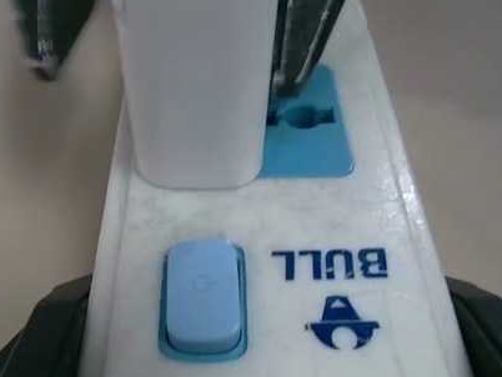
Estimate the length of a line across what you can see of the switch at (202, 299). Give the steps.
Real span ≈ 1.9 cm
Opposite edges: (202, 239), (202, 360)
Span in the image = 360 - 239 = 121 px
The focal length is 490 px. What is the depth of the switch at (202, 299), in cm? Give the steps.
Depth = focal length * real span / span in the image = 490 * 1.9 / 121 = 7.7 cm
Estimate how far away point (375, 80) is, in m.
0.108
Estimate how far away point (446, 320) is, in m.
0.073
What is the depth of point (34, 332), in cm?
7.2
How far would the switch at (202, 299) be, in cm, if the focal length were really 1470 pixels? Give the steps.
Depth = focal length * real span / span in the image = 1470 * 1.9 / 121 = 23.1 cm
